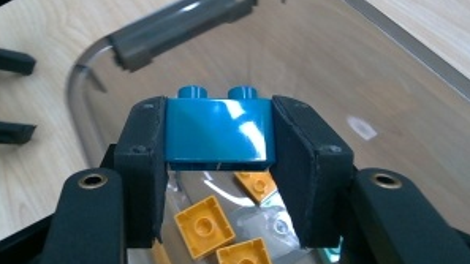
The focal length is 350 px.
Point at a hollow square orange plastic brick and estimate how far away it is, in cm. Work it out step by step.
Pixel: (201, 222)
Opposite edges: (193, 206), (214, 249)
Apparent size = sqrt((214 - 193)^2 + (249 - 206)^2) = 48 px
Real size ≈ 3.1 cm
Distance from the camera = focal length * real size / apparent size = 350 * 3.1 / 48 = 22.6 cm
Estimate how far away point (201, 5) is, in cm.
20.7
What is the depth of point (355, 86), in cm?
21.4
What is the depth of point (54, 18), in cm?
40.2
